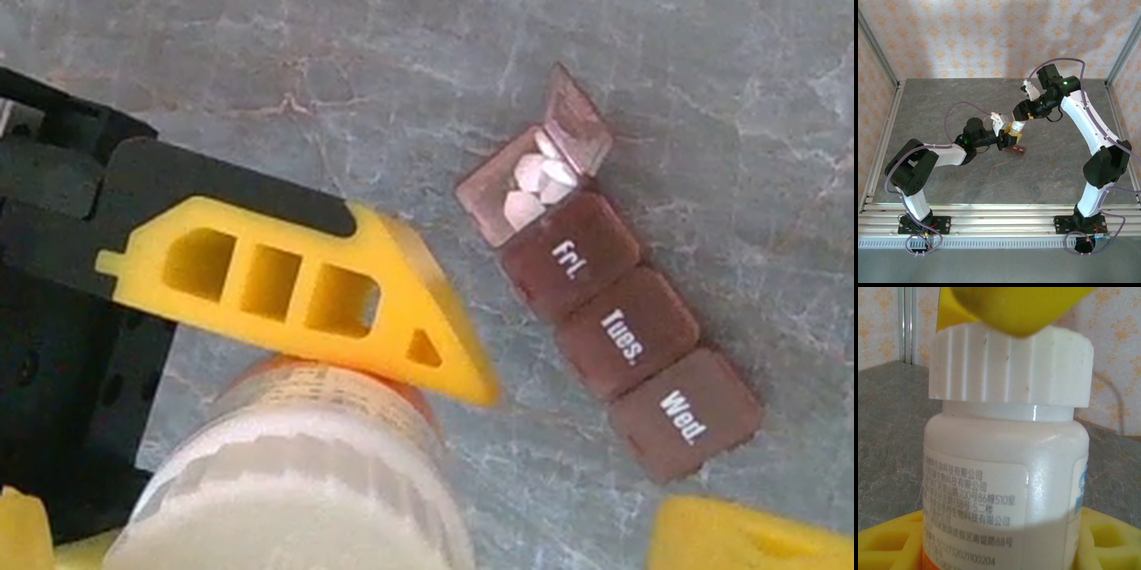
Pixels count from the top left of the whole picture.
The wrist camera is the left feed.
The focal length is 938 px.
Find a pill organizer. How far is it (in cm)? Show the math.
Pixel: (610, 302)
Endpoints: (516, 134), (712, 455)
Size in the image = sqrt((712 - 516)^2 + (455 - 134)^2) = 376 px
Physical size ≈ 11.3 cm
Depth = focal length * physical size / size in the image = 938 * 11.3 / 376 = 28.2 cm
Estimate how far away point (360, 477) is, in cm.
9.4
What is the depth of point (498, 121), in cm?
32.6
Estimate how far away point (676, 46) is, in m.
0.30
